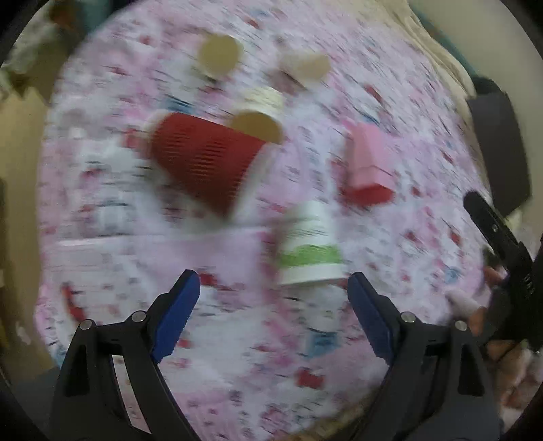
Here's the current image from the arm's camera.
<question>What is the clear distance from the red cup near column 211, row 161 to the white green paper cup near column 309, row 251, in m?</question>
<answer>0.055</answer>
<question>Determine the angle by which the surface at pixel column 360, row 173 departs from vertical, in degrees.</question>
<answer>25</answer>
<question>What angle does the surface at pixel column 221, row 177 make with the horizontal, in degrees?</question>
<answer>42</answer>
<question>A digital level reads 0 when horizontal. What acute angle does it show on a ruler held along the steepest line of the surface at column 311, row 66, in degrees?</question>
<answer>75</answer>
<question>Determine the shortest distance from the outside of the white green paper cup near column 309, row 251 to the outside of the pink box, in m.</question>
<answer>0.070</answer>
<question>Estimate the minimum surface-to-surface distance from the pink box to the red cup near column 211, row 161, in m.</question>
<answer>0.134</answer>
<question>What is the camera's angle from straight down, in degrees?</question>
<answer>21</answer>
